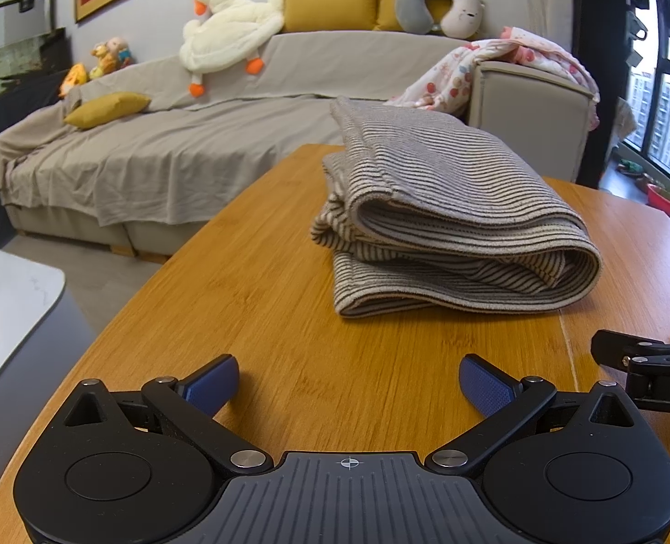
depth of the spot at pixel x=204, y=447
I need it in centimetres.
6.4 cm
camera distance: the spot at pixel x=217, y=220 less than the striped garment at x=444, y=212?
nope
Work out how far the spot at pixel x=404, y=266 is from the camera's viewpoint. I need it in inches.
7.3 in
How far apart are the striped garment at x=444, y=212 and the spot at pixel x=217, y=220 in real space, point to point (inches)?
7.7 in
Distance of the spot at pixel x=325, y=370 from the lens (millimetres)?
155 mm
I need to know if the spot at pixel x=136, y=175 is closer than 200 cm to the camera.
yep
